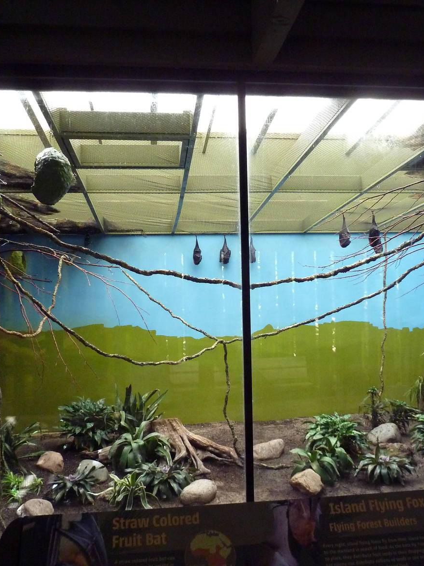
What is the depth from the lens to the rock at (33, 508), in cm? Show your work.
Opposite edges: (16, 511), (54, 508)
Actual size across the line of sight ≈ 23.3 cm
Apparent size = √((54 - 16)² + (511 - 508)²) = 38 px
Focal length ≈ 560 px
Distance from the camera = focal length × actual size / apparent size = 560 × 23.3 / 38 = 343.4 cm
